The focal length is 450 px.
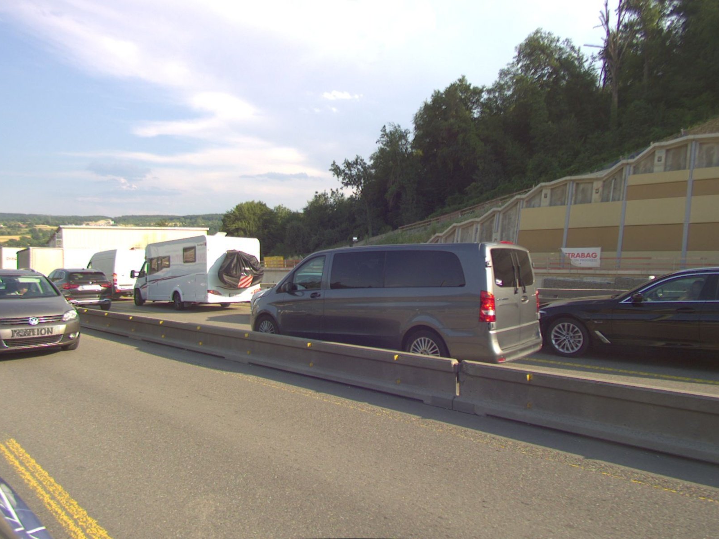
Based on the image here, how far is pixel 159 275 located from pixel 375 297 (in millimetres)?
14481

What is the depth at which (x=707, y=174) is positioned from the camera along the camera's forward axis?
39.4 meters

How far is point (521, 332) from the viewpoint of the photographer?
5203 millimetres

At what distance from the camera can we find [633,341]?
6916 millimetres

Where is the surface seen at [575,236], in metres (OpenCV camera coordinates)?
(21.74, -3.19, 45.27)

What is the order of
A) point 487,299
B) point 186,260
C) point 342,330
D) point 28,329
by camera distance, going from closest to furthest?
point 487,299 → point 342,330 → point 28,329 → point 186,260

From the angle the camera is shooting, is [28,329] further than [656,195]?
No

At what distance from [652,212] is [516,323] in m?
44.4

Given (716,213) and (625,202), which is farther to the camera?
(625,202)

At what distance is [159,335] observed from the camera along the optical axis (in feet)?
30.5

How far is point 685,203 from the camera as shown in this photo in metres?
40.0

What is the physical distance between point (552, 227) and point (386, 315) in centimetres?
4525

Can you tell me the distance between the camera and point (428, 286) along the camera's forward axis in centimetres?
599

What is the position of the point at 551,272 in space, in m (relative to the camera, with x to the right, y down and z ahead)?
(2.40, 0.04, 5.63)

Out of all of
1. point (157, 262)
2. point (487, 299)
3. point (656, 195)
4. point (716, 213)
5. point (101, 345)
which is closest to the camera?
point (487, 299)

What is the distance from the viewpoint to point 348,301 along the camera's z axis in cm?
688

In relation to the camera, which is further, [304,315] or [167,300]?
[167,300]

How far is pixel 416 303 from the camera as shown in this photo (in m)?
6.07

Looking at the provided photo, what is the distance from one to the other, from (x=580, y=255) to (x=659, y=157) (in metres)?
12.0

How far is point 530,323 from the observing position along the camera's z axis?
17.3 ft

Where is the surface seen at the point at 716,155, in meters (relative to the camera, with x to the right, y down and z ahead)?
(31.59, -9.77, 39.90)

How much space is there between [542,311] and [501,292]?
0.51 meters

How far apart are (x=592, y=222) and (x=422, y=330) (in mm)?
44702
